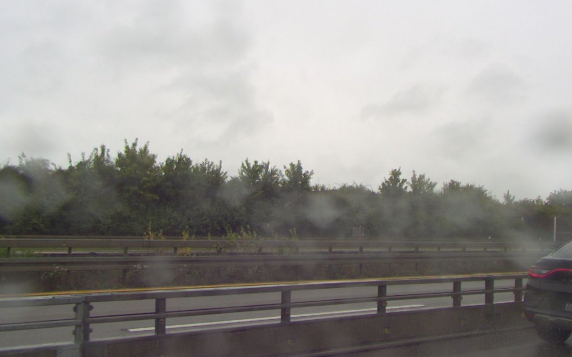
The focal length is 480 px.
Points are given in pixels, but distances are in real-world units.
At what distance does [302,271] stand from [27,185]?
27.7 m

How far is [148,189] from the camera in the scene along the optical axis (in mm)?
37973

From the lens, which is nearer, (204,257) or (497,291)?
(497,291)

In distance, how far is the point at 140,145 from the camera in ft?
130

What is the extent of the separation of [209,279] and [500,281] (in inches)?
339

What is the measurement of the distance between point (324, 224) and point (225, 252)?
33.4m

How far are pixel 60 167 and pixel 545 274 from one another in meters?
37.1

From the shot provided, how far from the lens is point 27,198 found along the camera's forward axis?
1279 inches

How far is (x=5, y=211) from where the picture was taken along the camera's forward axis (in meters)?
31.6

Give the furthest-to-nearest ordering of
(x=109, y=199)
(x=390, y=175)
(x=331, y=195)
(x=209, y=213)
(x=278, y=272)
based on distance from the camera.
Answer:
(x=390, y=175) → (x=331, y=195) → (x=209, y=213) → (x=109, y=199) → (x=278, y=272)

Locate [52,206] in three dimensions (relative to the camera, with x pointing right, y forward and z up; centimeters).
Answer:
(-1616, 3225, -185)

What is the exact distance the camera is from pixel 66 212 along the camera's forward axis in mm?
34189

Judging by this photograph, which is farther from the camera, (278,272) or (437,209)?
(437,209)

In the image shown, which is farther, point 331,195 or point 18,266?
point 331,195

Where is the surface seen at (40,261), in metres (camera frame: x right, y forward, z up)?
(-5.68, 10.62, -1.82)

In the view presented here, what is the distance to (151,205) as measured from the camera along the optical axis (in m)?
39.0

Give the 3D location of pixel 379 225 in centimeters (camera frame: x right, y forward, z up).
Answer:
(971, 5034, -471)

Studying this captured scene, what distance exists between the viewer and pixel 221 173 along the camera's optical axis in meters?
43.8

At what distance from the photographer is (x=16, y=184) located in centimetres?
3322

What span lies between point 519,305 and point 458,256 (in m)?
13.5

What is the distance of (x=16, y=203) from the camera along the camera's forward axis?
3167 cm

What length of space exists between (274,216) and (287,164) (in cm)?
629

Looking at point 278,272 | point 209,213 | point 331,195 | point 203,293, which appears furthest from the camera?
point 331,195
